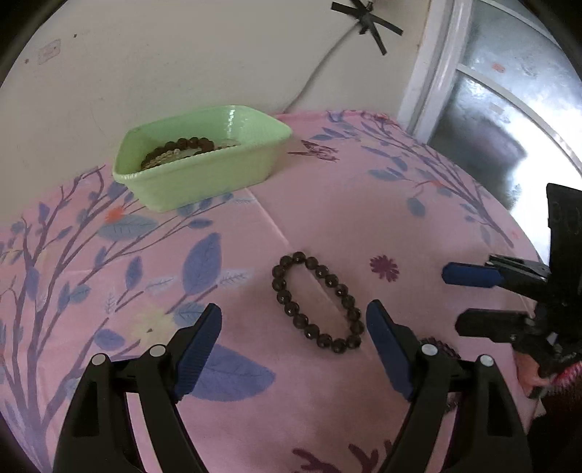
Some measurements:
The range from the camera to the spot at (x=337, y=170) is 26.3 cm.
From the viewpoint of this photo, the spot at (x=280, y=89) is 30.6 cm away.
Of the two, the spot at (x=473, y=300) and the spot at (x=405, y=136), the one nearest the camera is the spot at (x=473, y=300).
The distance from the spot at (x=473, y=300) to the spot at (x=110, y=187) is 42.5 cm.
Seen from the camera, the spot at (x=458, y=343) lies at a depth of 13.2 cm.
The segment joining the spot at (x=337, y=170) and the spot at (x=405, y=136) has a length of 32.7 cm.
